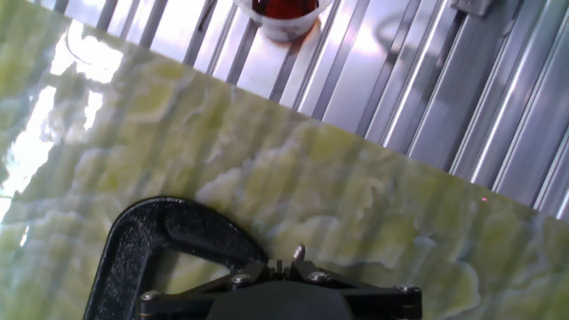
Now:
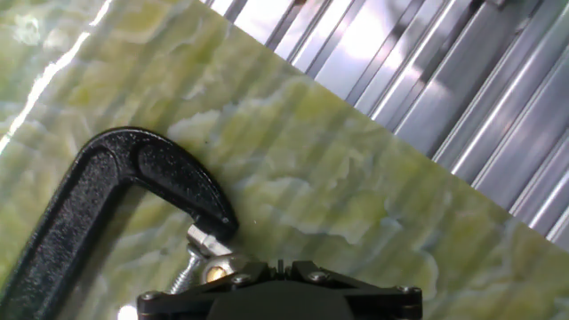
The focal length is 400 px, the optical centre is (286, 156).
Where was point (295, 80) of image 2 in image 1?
[304, 125]
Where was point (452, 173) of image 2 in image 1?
[472, 182]
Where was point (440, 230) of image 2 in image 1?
[472, 238]
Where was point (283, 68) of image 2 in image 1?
[290, 117]
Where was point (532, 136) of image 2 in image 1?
[541, 131]
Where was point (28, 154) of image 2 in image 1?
[70, 243]
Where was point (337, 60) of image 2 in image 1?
[339, 99]
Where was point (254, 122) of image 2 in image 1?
[274, 171]
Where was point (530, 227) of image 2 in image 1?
[557, 218]
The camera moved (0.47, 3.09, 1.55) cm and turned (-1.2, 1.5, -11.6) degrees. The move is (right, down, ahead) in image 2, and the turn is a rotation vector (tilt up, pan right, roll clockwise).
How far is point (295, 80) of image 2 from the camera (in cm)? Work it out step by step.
Match in image 1: (304, 125)
Lens distortion: small
Corrected for the turn = (304, 125) rotated by (1.2, -1.5, 11.6) degrees = (300, 120)
Shift in y = 120 − 80 = 40 px
Pixels from centre = 120 − 156 = -36 px
Depth = (focal length × move down − pixels from centre × move ahead) / shift = (400 × 3.09 − (-36) × 1.55) / 40 = (1236 − (-55.8)) / 40 = 1291.8 / 40 = 32.3 cm
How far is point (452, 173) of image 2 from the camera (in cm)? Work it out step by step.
Match in image 1: (472, 182)
Lens distortion: small
Corrected for the turn = (472, 182) rotated by (1.2, -1.5, 11.6) degrees = (451, 209)
Shift in y = 209 − 173 = 36 px
Pixels from centre = 209 − 156 = 53 px
Depth = (focal length × move down − pixels from centre × move ahead) / shift = (400 × 3.09 − 53 × 1.55) / 36 = (1236 − 82.15) / 36 = 1153.85 / 36 = 32.1 cm
